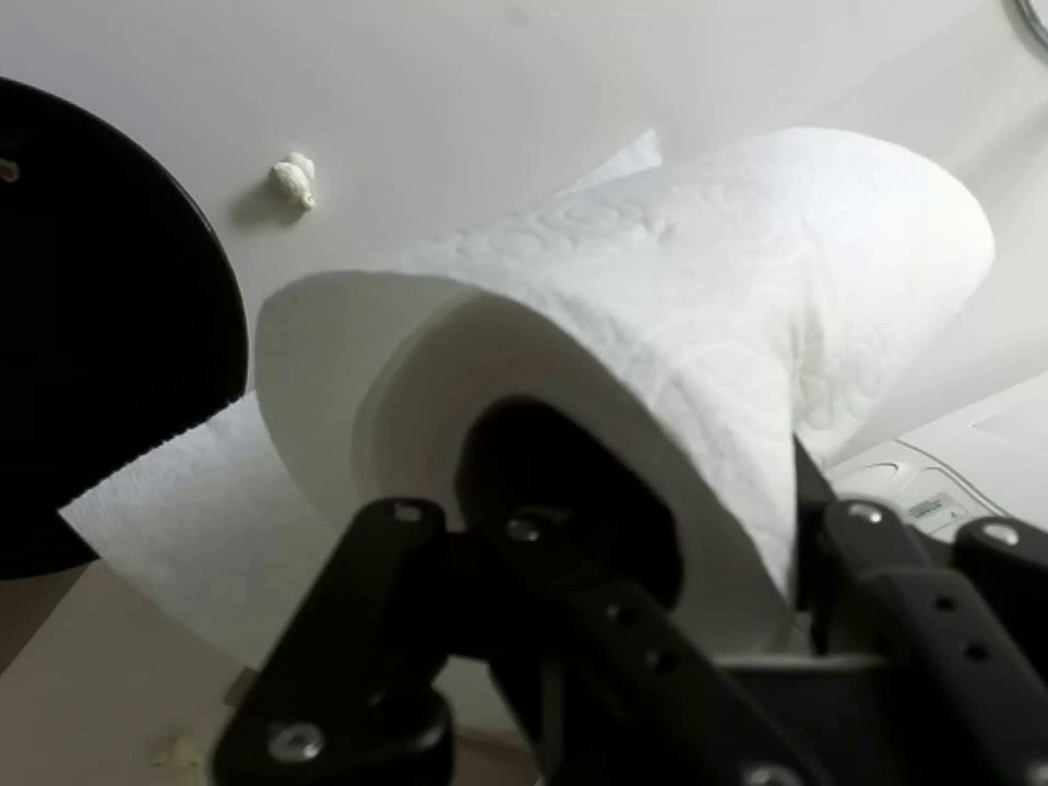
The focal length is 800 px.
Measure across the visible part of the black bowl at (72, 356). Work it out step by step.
True span ≈ 17.1 cm
Edges: (54, 97), (54, 570)
Apparent span = 570 - 97 = 473 px
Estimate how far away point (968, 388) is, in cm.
43.5
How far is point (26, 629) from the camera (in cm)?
35.6
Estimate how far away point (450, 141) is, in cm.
35.2
